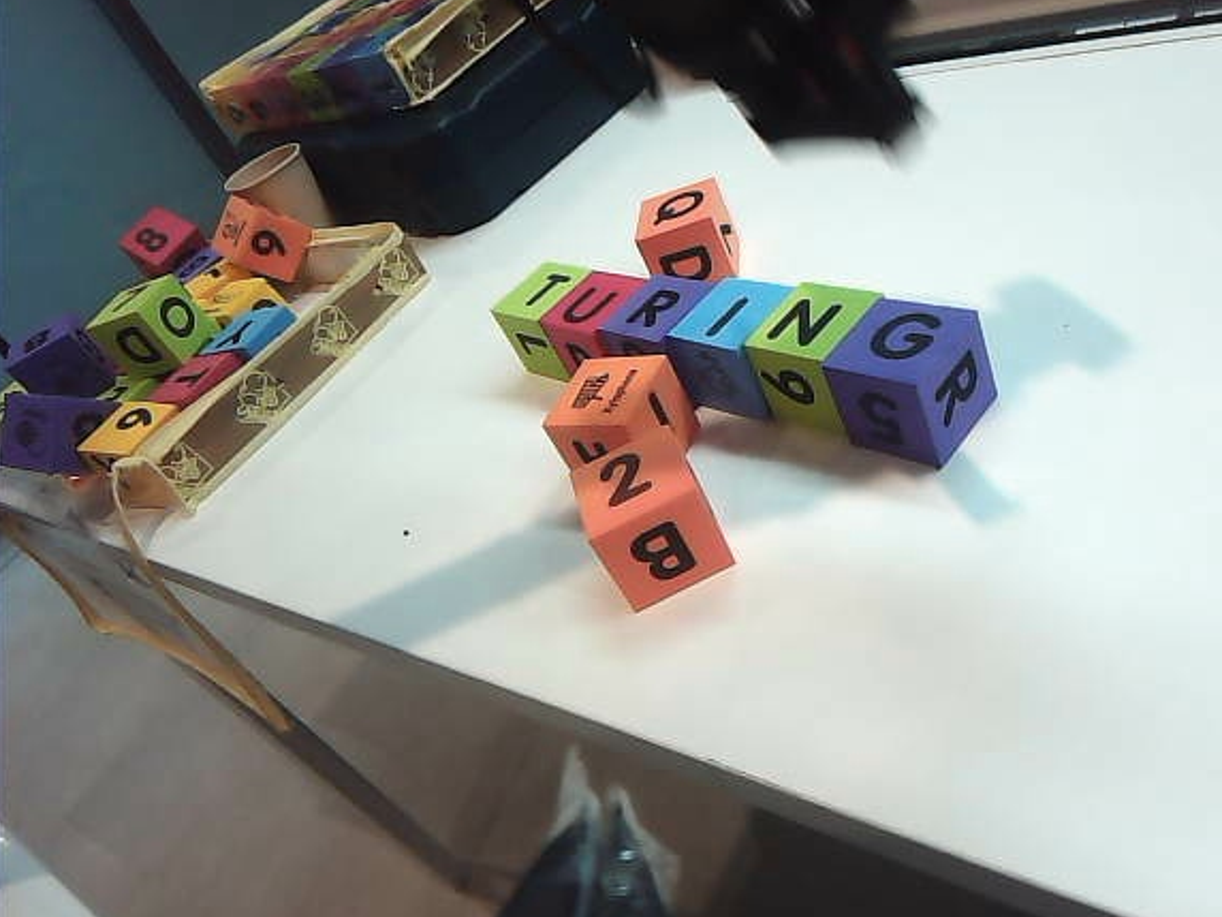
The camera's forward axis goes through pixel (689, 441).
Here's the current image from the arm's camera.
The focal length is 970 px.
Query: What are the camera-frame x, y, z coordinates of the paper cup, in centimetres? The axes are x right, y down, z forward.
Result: (-36.3, -23.1, 85.7)
